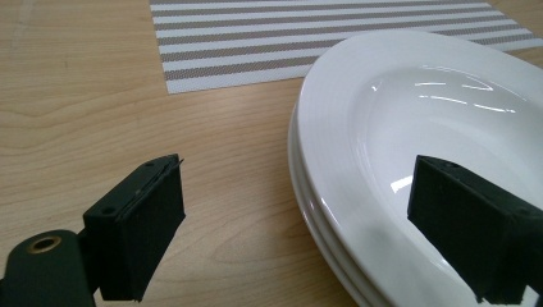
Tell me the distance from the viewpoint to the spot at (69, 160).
The camera is separated from the spot at (69, 160) by 15.7 centimetres.
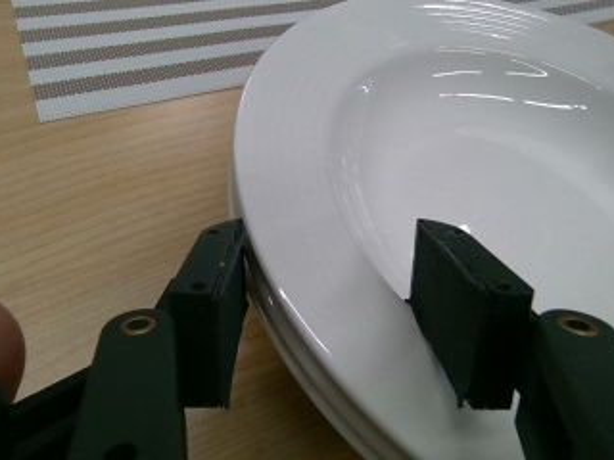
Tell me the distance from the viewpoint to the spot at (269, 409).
The camera is separated from the spot at (269, 409) by 12.6 centimetres.
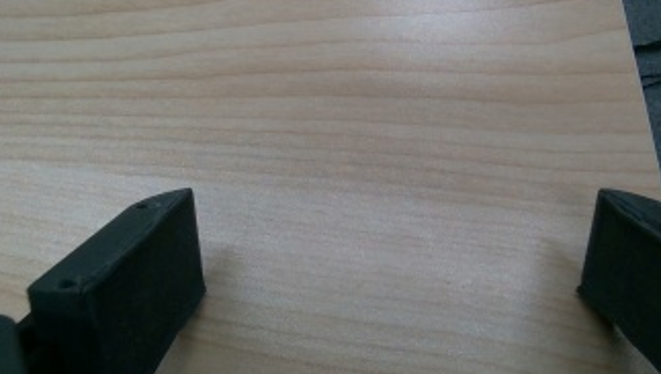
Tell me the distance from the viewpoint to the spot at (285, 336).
The camera is separated from the spot at (285, 336) by 9.6 centimetres.
